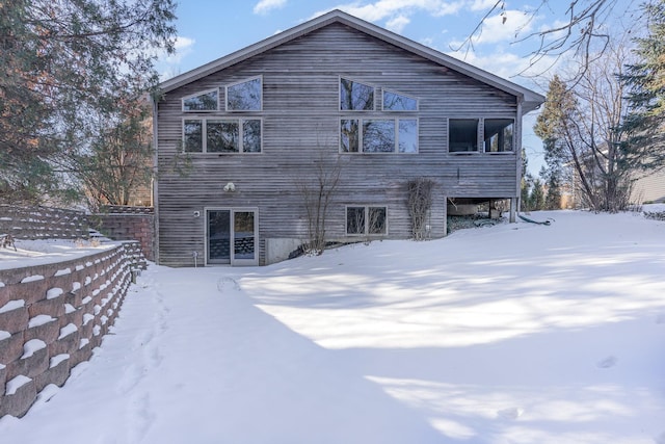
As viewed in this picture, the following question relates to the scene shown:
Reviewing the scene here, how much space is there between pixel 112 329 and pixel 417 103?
30.9ft

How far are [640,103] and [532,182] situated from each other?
814 centimetres

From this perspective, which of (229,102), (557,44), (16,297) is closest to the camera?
(16,297)

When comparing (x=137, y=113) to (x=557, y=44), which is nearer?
(x=557, y=44)

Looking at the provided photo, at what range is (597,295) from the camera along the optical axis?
12.7ft

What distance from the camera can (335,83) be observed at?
10.4 m

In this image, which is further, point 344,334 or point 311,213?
point 311,213

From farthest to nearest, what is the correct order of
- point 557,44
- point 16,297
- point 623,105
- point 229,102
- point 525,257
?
point 623,105 > point 229,102 > point 525,257 > point 557,44 > point 16,297

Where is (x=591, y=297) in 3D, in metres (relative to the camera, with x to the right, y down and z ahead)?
(2.83, 0.83, 3.85)

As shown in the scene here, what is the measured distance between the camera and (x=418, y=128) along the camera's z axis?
1038 centimetres

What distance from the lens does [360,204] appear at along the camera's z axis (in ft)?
34.1

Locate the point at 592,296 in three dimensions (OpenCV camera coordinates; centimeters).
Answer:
(286, 82, 387)

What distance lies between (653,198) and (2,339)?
78.5ft

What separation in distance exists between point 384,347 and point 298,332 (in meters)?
1.06

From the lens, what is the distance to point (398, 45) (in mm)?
10383

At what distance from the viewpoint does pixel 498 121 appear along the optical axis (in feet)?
34.7

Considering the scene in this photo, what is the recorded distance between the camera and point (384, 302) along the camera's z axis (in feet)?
16.4

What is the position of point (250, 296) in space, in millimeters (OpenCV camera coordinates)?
(-1348, 1236, 5816)

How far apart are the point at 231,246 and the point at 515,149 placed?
29.3 feet

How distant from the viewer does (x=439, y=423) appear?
7.14 ft

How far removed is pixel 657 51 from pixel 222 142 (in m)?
12.0

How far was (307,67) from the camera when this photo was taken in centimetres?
1035
